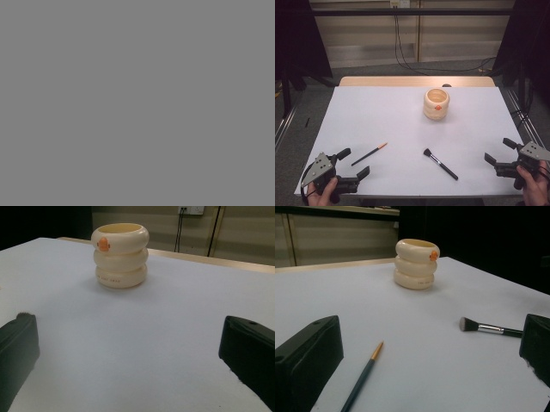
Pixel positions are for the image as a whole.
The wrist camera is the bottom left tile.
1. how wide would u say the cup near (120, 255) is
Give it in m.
Probably around 0.095 m.
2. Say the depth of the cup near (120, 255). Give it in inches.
12.3 in, roughly.
